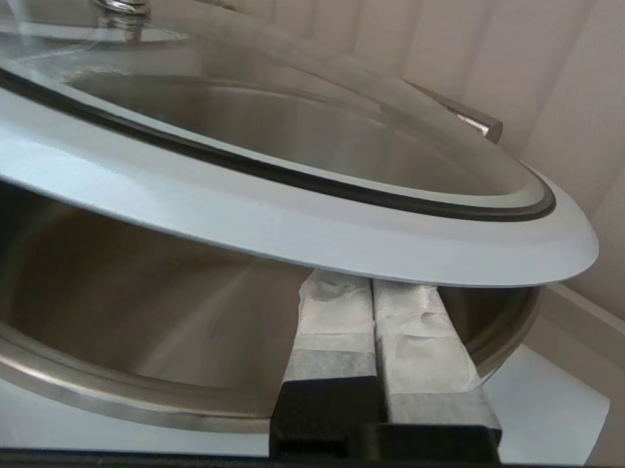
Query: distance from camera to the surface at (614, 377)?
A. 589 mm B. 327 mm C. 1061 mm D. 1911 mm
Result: B.
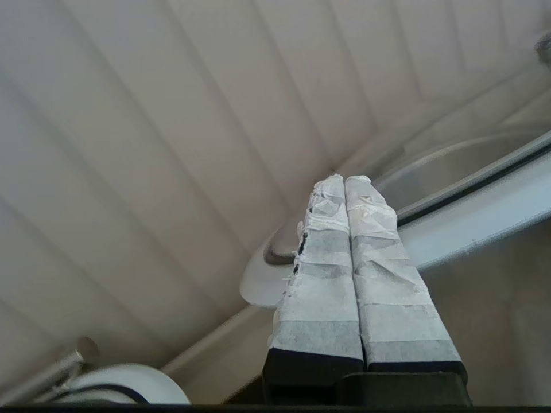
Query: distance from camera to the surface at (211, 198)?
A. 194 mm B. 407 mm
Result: B.
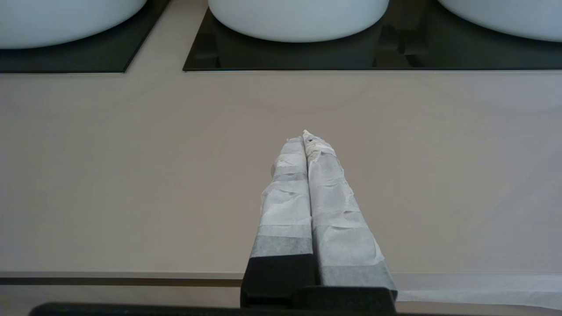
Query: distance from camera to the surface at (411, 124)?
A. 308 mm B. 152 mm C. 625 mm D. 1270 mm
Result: A.
